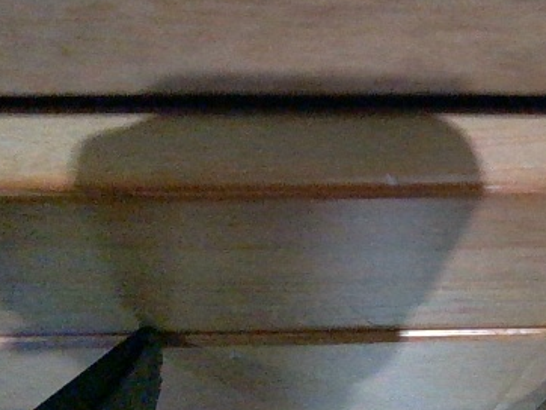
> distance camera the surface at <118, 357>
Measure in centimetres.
9.1 cm
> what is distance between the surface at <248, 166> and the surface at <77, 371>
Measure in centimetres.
6.6 cm
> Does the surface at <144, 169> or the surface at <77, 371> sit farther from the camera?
the surface at <77, 371>
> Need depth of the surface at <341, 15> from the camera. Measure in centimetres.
6.0 cm
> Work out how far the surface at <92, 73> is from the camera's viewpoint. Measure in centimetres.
6.7 cm
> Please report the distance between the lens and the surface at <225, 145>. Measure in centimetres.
6.8 cm
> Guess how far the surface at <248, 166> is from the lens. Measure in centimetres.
6.7 cm
